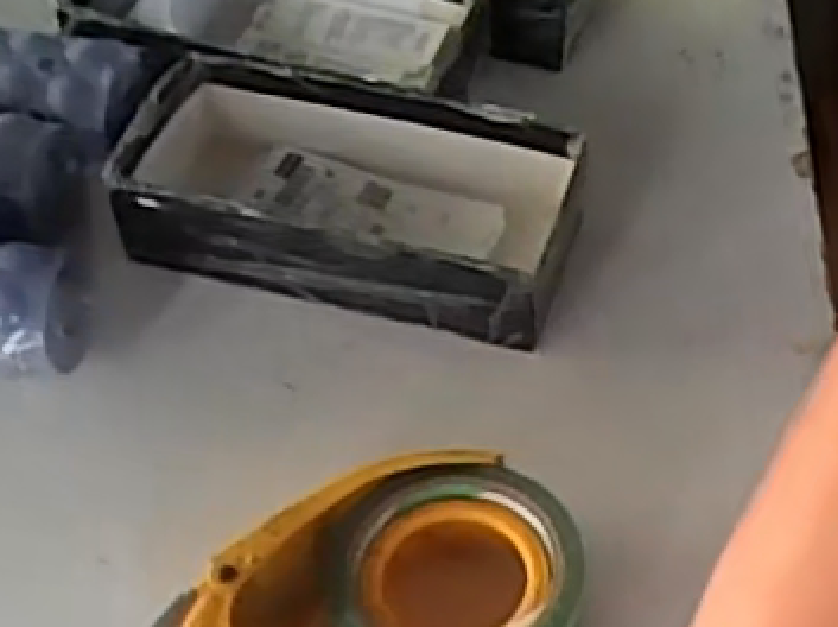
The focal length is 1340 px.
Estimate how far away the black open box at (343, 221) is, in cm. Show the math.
Opposite edges: (121, 136), (572, 243)
Real size ≈ 23.3 cm
Size in the image = √((572 − 121)² + (243 − 136)²) = 464 px
Depth = focal length × real size / size in the image = 1340 × 23.3 / 464 = 67.3 cm
